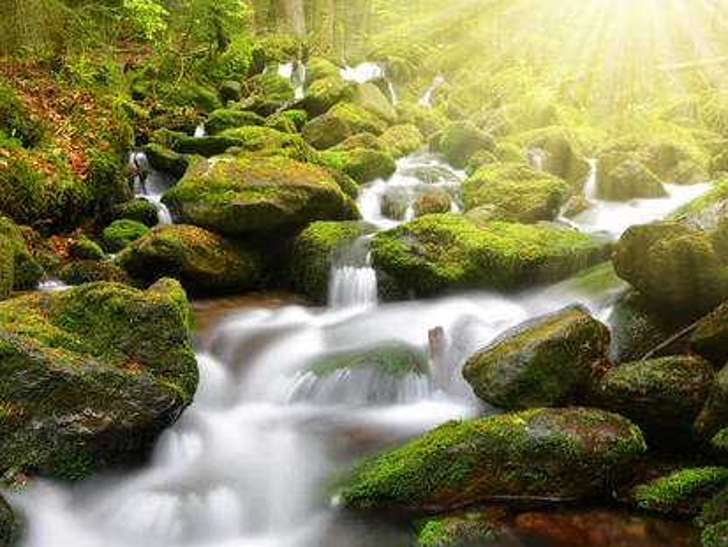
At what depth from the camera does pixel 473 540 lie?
3.85 meters

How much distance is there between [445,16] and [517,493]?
2563cm

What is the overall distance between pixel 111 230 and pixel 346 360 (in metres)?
4.70

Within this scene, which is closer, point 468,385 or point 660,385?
point 660,385

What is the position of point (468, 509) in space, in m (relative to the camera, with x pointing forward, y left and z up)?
(4.13, -0.71, -1.60)

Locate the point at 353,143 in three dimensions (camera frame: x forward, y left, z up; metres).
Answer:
(12.82, 0.22, 2.71)

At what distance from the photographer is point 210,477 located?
4.66 m

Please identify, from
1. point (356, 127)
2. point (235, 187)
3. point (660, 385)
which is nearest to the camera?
point (660, 385)

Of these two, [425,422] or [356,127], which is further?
[356,127]

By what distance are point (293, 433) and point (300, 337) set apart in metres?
1.74

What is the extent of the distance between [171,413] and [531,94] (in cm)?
1436

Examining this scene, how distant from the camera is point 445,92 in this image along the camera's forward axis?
20.2 m

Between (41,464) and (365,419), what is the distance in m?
2.68

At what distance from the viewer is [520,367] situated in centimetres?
505

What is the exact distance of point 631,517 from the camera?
406 cm

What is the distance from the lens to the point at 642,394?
4.69 meters

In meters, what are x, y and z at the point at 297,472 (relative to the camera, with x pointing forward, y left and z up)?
(4.87, 0.54, -1.59)

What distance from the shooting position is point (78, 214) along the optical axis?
9151 mm

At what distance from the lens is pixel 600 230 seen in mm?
9462

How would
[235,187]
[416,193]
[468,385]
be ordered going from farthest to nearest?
[416,193] → [235,187] → [468,385]

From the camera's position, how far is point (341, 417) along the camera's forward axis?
18.5ft

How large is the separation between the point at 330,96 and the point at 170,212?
6.57 meters

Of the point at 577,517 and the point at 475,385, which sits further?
the point at 475,385
